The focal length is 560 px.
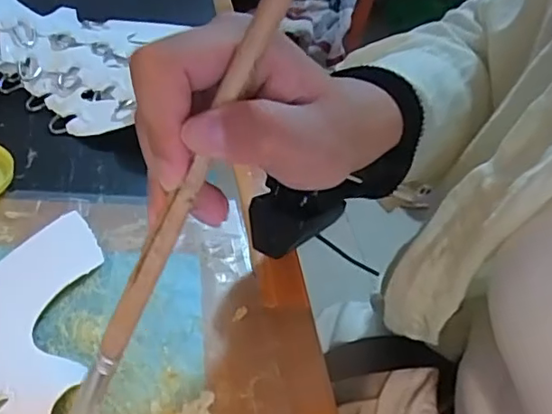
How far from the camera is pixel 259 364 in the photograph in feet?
0.983

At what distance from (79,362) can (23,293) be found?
0.051 metres

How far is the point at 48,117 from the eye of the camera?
401 mm

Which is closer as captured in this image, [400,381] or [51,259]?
[51,259]

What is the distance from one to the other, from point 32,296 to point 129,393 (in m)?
0.075

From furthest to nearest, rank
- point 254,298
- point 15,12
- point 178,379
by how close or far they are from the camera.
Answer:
point 15,12, point 254,298, point 178,379

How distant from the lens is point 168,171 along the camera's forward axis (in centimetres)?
18.7

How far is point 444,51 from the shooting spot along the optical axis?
342 mm

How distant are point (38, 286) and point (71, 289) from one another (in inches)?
0.73

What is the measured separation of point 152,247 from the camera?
0.655 ft

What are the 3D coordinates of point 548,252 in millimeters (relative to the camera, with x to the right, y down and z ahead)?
(99, 16, 237)

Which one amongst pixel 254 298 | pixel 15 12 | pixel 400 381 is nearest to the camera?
pixel 254 298

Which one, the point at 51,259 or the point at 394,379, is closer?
the point at 51,259

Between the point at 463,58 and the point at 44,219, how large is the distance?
0.264 meters

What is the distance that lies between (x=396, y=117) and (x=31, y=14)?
352mm

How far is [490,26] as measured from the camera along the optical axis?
1.131 ft

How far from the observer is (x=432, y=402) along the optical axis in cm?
38.7

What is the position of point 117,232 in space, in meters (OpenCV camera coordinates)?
(-0.098, 0.016, 0.336)

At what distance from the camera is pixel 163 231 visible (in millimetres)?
198

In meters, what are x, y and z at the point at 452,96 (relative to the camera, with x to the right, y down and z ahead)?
(0.092, -0.061, 0.325)

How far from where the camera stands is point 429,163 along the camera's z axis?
1.137 feet

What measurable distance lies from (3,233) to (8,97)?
15.0 centimetres
